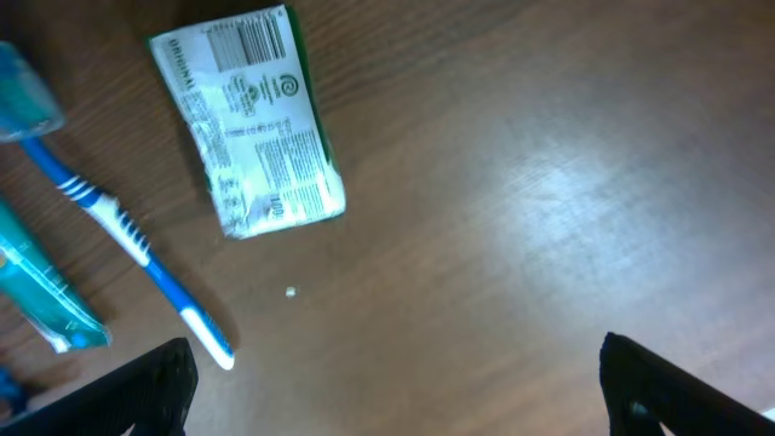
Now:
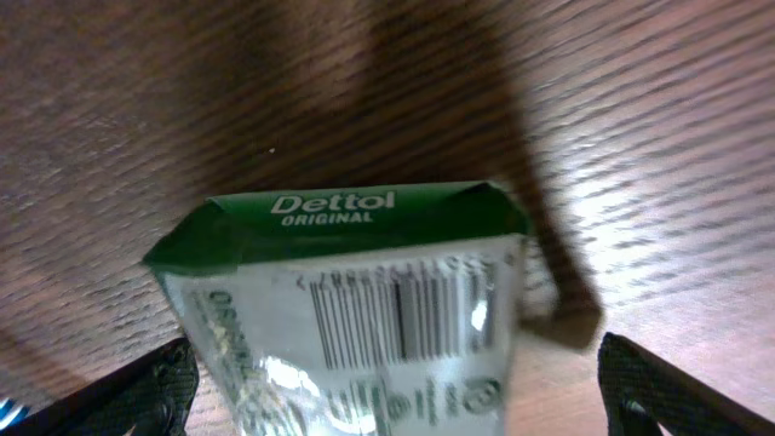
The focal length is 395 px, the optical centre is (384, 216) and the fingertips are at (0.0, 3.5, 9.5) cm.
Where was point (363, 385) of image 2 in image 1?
[235, 78]
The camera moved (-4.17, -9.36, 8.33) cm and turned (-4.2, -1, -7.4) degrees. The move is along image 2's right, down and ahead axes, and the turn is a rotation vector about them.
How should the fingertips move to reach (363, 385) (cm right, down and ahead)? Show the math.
Match in image 1: (235, 78)
Lens distortion: small
Without the rotation = (235, 78) rotated by (4.2, 1, 7.4) degrees = (260, 27)
Disparity in y = 27 - 385 = -358 px
Pixels from centre = 27 - 216 = -189 px
Depth = (focal length * move down - pixels from centre * move ahead) / disparity = (395 * (-9.36) - (-189) * 8.33) / (-358) = (-3697.2 - (-1574.37)) / (-358) = -2122.83 / (-358) = 5.9 cm
Right of the camera = (x - centre x) * depth / focal length = (363 - 384) * 5.9 / 395 = -0.3 cm
Down from the camera = (y - centre y) * depth / focal length = (385 - 216) * 5.9 / 395 = 2.5 cm
Offset = (right, down, depth) - fingertips = (-0.3, 2.5, 5.9) - (0.0, 3.5, 9.5) = (-0.3, -1.0, -3.6) cm
Is that point where the fingertips would close? no
